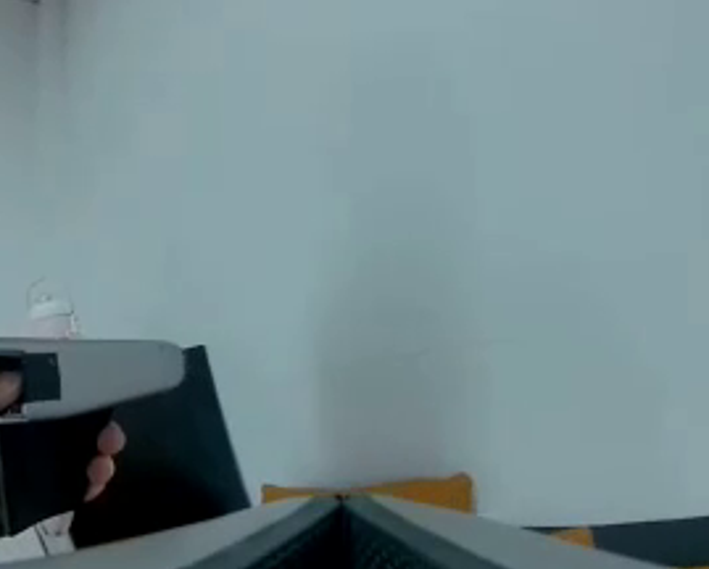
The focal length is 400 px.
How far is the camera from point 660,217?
1.291 ft

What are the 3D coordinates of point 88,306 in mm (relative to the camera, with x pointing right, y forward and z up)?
(-887, 1183, -72)

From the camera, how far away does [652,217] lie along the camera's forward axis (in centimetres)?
39.9

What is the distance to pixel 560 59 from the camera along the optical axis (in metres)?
0.43

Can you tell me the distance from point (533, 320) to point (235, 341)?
0.56 meters

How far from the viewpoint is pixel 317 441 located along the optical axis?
699mm

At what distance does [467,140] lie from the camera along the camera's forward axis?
0.51 meters

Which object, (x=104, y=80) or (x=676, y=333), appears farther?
(x=104, y=80)

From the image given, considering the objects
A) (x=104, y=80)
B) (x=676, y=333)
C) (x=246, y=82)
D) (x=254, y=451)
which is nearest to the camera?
(x=676, y=333)

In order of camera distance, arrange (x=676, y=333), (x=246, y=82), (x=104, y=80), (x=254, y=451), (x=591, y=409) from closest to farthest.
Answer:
(x=676, y=333) → (x=591, y=409) → (x=246, y=82) → (x=254, y=451) → (x=104, y=80)

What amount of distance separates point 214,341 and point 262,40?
61.4cm

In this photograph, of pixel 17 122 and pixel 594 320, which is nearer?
pixel 594 320

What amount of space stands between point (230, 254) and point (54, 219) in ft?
2.84

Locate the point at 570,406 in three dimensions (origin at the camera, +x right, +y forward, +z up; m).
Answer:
(0.280, 0.468, -0.158)

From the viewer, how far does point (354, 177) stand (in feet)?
1.99

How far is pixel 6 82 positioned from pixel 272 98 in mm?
1154

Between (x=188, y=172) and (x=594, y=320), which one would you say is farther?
(x=188, y=172)

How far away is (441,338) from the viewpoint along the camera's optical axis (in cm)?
55.7

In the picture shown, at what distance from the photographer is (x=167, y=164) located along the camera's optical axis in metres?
0.86

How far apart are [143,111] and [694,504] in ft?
4.36

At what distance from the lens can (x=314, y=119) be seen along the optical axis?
0.64 m

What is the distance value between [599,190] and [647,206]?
0.193ft

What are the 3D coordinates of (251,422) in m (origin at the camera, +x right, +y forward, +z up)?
(-0.213, 0.787, -0.287)
